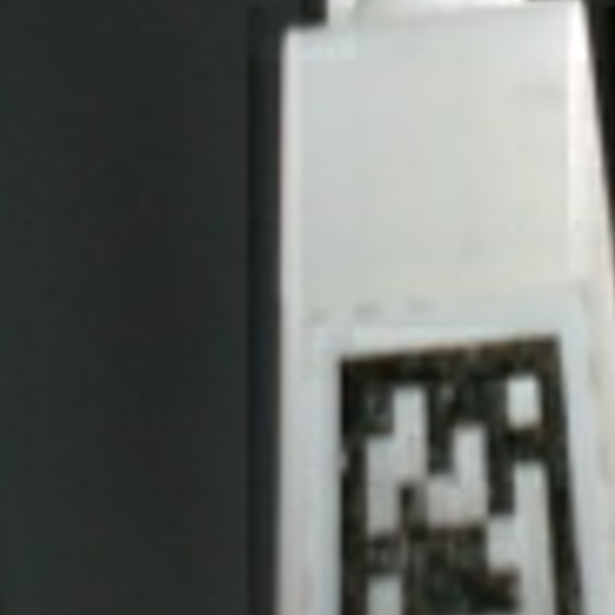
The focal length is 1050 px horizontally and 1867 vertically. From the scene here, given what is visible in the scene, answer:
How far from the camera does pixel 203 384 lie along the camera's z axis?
0.197 metres

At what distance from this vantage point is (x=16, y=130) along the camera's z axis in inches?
7.72

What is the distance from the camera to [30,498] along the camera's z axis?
7.86 inches

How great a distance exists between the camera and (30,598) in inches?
7.90

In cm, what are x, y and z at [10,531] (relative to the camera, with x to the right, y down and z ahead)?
(-5.3, 2.3, 20.0)

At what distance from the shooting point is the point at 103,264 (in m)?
0.197

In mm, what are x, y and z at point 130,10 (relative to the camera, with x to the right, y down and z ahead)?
(-32, -30, 194)

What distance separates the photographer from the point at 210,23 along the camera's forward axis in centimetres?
19.3

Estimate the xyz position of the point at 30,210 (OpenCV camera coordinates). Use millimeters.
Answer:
(-50, -10, 197)

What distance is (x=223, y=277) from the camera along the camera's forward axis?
195mm

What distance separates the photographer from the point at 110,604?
200 millimetres

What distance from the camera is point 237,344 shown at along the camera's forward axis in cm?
19.6
